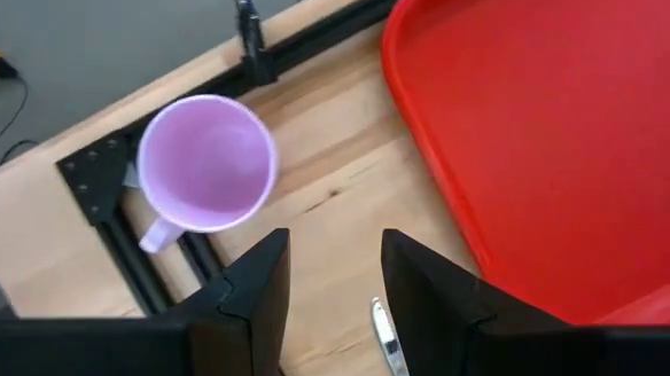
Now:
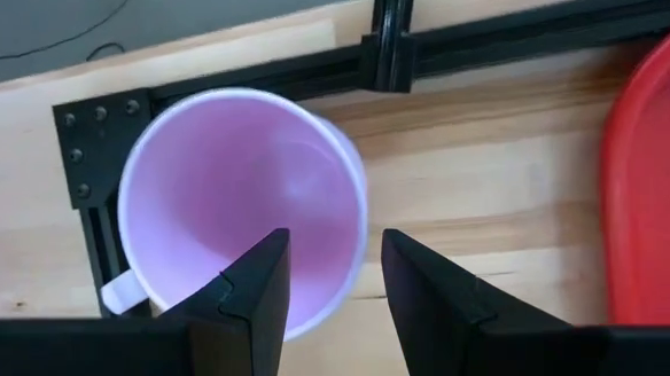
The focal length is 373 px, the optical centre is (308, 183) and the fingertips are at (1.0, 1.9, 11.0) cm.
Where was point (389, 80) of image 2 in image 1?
[265, 77]
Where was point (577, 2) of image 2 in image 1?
[345, 8]
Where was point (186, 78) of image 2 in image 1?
[140, 117]
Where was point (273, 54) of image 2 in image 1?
[192, 84]
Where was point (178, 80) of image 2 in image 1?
[135, 120]
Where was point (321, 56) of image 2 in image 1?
[222, 76]
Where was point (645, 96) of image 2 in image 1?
[394, 37]
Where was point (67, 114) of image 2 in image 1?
[68, 164]
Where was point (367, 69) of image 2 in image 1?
[250, 74]
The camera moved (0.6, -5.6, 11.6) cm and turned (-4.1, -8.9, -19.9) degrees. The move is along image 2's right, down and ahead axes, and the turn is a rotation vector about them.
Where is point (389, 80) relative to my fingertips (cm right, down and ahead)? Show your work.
Same point in image 1: (265, 77)
Lens distortion: small, but the parallax is too slight for a reliable depth
Depth by eye: about 16.5 cm
Right of the camera = (x - centre x) * depth / focal length = (389 - 308) * 16.5 / 373 = 3.6 cm
Down from the camera = (y - centre y) * depth / focal length = (80 - 183) * 16.5 / 373 = -4.6 cm
From the fingertips = (right, down, depth) - fingertips = (3.6, -4.6, 16.5) - (1.0, 1.9, 11.0) = (2.6, -6.5, 5.5) cm
Is that point where the fingertips would close? no
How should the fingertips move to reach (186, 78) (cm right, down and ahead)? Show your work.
Same point in image 1: (140, 117)
Lens distortion: small
Without the rotation = (140, 117) rotated by (4.1, 8.9, 19.9) degrees = (237, 51)
Shift in x = 237 - 186 = 51 px
Pixels from centre = 237 - 308 = -71 px
Depth = (focal length * move right - pixels from centre * move ahead) / shift = (373 * 0.6 - (-71) * 11.6) / 51 = (223.8 - (-823.6)) / 51 = 1047.4 / 51 = 20.5 cm
Right of the camera = (x - centre x) * depth / focal length = (186 - 308) * 20.5 / 373 = -6.7 cm
Down from the camera = (y - centre y) * depth / focal length = (78 - 183) * 20.5 / 373 = -5.8 cm
From the fingertips = (right, down, depth) - fingertips = (-6.7, -5.8, 20.5) - (1.0, 1.9, 11.0) = (-7.7, -7.7, 9.5) cm
Is that point where the fingertips would close? no
